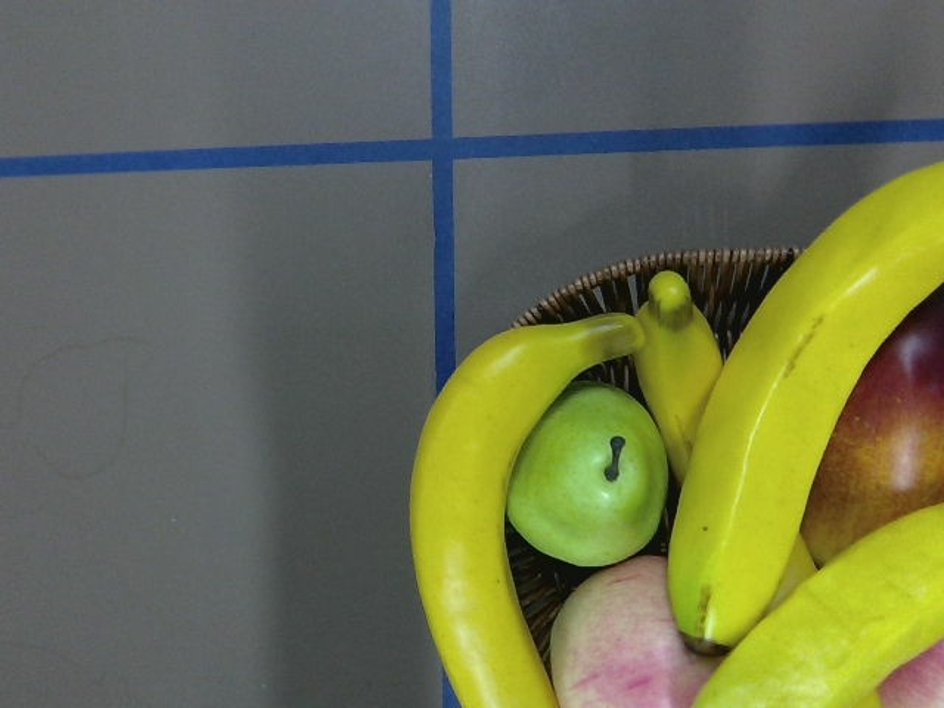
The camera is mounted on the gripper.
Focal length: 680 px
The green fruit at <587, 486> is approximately 6.0 cm in width.
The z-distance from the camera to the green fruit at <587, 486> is 25.7 cm.
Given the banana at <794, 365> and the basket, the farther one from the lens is the basket.
